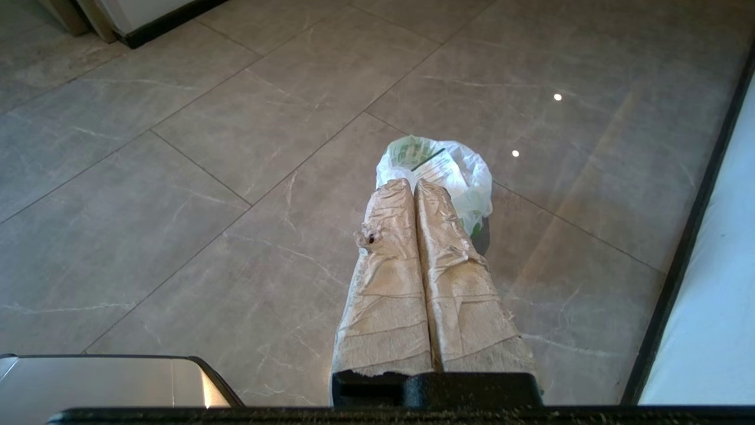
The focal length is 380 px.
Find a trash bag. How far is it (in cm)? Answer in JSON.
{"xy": [417, 158], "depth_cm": 78.7}
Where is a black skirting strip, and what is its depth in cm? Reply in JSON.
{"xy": [649, 349], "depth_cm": 70.6}
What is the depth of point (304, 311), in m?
0.747
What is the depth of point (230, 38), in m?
1.273
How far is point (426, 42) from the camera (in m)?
1.269
